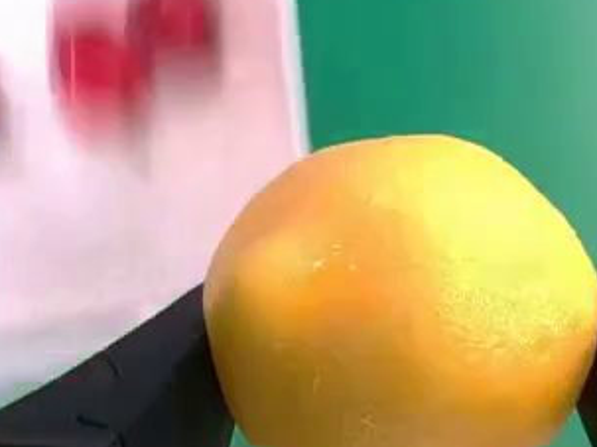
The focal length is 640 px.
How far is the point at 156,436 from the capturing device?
0.068 meters

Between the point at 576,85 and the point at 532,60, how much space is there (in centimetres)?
2.6

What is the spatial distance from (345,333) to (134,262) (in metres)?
0.152

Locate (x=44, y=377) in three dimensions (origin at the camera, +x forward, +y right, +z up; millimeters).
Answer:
(216, -81, -50)

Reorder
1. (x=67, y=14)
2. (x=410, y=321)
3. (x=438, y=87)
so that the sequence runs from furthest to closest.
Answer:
1. (x=438, y=87)
2. (x=67, y=14)
3. (x=410, y=321)

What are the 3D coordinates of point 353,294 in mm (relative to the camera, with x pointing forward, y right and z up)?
(79, 7, -9)

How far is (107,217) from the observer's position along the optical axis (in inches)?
8.41

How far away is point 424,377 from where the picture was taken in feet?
0.258

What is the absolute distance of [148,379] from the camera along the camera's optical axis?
70 millimetres

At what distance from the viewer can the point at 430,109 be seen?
247 mm

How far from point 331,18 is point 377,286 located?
0.173m

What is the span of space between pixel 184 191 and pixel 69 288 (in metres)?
0.048

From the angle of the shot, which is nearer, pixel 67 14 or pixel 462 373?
pixel 462 373

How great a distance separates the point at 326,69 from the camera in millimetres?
233

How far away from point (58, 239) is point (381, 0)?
0.463 feet

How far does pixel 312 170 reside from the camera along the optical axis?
8.8 cm

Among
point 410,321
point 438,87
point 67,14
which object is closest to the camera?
point 410,321

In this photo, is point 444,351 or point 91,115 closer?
point 444,351

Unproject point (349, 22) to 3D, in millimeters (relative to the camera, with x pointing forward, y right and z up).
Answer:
(233, 19, 74)

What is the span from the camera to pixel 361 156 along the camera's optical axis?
0.087 m

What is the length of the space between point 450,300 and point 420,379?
0.034 feet

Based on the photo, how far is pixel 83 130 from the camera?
0.208 m

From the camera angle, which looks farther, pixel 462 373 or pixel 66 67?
pixel 66 67
